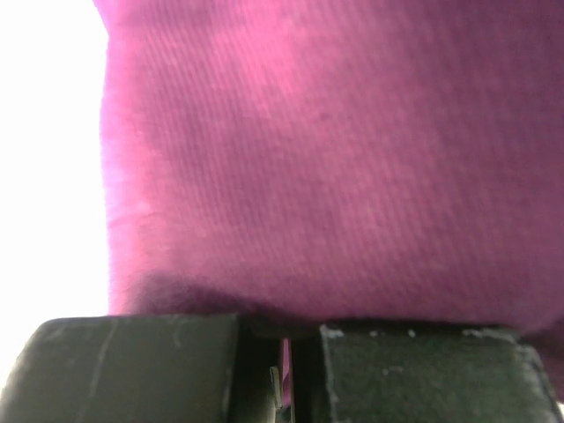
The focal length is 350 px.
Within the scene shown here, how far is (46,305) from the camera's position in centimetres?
57.2

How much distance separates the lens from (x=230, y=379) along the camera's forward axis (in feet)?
0.10

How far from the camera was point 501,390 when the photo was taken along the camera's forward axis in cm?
3.0

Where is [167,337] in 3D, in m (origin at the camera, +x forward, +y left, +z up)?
(0.033, 0.012, -0.011)

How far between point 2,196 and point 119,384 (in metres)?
0.66

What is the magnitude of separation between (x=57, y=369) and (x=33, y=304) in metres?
0.68

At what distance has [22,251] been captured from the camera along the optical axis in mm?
547

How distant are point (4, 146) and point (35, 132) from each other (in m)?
0.05

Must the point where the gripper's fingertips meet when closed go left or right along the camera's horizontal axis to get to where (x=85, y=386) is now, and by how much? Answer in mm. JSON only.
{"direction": "left", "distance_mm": 17}

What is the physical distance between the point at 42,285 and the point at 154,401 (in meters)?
0.67

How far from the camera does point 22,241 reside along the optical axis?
54.5 centimetres

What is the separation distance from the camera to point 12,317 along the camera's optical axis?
559 millimetres

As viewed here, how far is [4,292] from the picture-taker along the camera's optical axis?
0.55 meters

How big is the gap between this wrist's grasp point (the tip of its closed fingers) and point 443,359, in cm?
11.9

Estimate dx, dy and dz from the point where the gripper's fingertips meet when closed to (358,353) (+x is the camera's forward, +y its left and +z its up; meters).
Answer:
(-0.117, -0.008, 0.005)

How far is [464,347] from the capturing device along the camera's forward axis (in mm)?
32

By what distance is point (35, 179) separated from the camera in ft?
1.75

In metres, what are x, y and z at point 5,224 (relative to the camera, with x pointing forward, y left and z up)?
(0.539, 0.446, -0.011)

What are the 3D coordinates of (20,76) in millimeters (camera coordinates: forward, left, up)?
(505, 396, 208)

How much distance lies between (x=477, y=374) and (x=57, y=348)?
1.53 inches

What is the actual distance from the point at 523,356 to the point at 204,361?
0.03 m
